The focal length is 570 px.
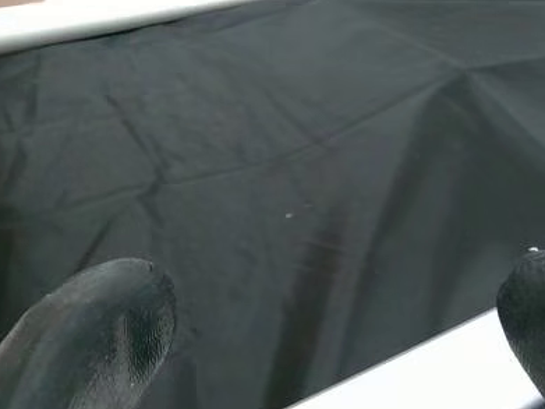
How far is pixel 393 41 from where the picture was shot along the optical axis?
0.445m

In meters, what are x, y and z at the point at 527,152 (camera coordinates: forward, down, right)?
(0.298, -0.027, 0.135)

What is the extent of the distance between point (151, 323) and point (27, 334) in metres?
0.023

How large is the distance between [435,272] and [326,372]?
68mm

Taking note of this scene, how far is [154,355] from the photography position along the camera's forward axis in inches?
3.57

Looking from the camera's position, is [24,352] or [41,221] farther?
[41,221]

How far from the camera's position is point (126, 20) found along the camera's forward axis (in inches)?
19.50

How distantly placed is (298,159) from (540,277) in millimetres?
230

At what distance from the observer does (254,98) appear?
384 mm

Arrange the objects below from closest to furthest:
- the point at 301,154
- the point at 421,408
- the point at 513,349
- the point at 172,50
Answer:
the point at 513,349, the point at 421,408, the point at 301,154, the point at 172,50

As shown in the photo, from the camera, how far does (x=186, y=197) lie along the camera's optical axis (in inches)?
11.58

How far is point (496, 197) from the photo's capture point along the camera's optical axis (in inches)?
10.57

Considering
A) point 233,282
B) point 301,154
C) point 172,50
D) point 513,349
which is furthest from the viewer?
point 172,50

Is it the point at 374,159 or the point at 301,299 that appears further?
the point at 374,159

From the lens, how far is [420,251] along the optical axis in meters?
0.241

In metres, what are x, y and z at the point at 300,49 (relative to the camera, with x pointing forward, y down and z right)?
(0.448, -0.118, 0.022)

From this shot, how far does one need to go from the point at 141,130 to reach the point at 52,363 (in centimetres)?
30.5

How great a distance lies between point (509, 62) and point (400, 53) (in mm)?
76

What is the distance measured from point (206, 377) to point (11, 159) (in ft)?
0.692

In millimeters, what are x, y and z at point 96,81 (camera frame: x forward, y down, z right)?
(425, -88, -127)

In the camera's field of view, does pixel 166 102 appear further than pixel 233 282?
Yes

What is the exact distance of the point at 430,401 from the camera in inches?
6.72

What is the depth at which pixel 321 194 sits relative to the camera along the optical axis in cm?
28.4
